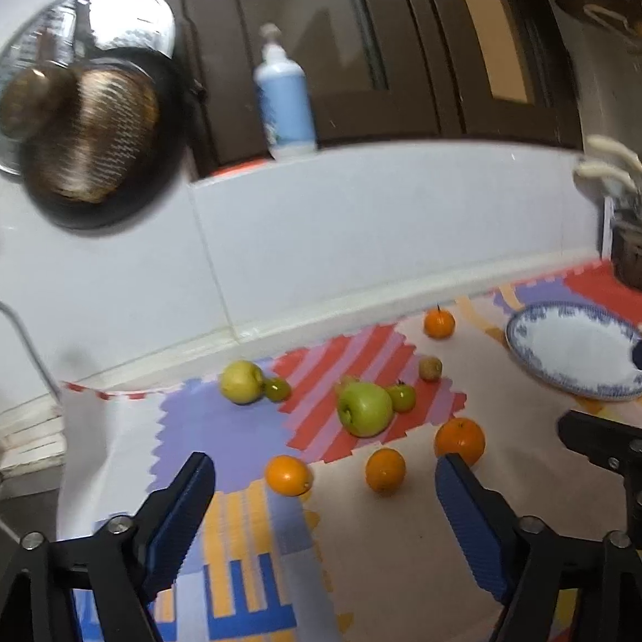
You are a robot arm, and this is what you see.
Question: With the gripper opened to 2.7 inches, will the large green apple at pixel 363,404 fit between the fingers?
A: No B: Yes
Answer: B

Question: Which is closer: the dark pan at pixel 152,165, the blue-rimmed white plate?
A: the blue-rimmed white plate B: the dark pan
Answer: B

